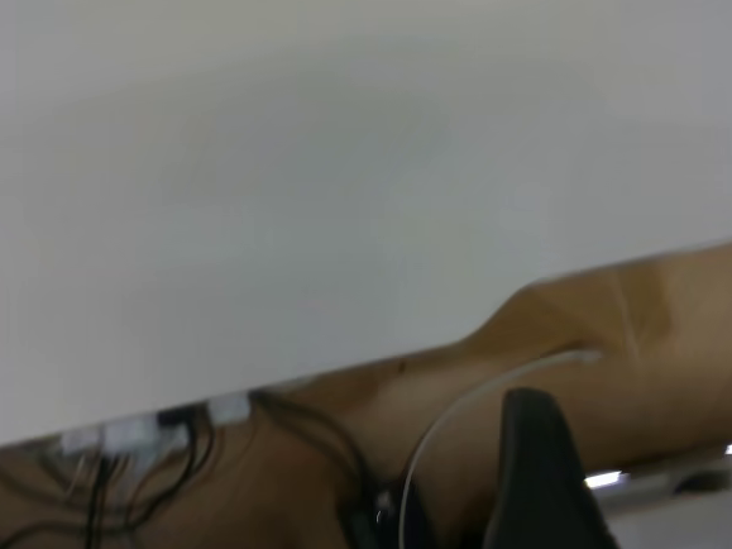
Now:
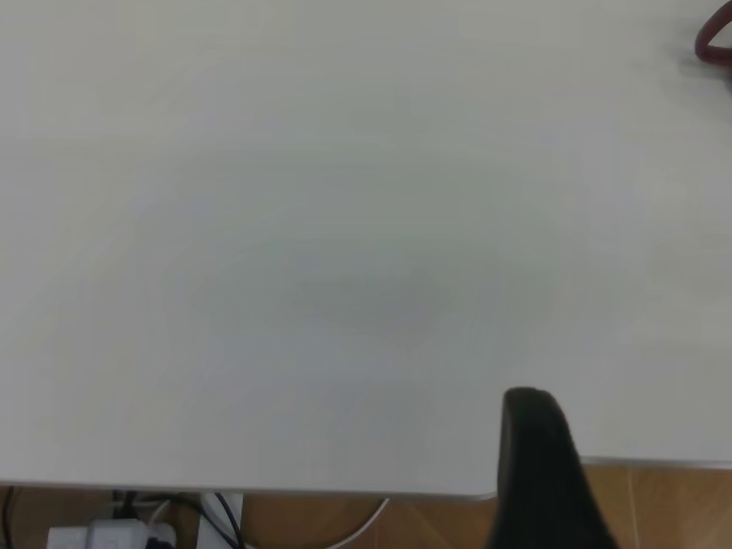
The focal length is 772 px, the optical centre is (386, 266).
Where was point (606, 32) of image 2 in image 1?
out of view
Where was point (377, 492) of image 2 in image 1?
[352, 365]
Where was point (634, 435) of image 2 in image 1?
[596, 243]
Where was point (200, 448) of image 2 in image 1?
[161, 368]
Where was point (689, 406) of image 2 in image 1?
[647, 199]
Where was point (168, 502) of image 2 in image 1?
hidden
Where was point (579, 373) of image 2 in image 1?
[531, 193]
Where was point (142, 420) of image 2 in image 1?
[92, 356]
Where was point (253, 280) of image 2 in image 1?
[163, 178]
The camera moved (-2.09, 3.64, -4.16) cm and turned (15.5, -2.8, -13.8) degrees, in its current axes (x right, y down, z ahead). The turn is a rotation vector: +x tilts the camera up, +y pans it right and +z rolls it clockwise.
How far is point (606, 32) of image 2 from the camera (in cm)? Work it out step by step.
Match in image 1: out of view, so can't triangulate
Estimated depth ≈ 61.1 cm
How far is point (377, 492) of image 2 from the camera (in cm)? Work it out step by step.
Match in image 1: (352, 365)
Lens distortion: small
With the camera's turn undone = (352, 365) rotated by (-15.5, 2.8, 13.8) degrees = (338, 581)
Disparity in y = 581 − 492 = 89 px
Pixels from centre = 581 − 266 = 315 px
Depth = (focal length × move down − pixels from centre × move ahead) ÷ disparity = (772 × 3.64 − 315 × (-4.16)) ÷ 89 = (2810.08 − (-1310.4)) ÷ 89 = 4120.48 ÷ 89 = 46.3 cm
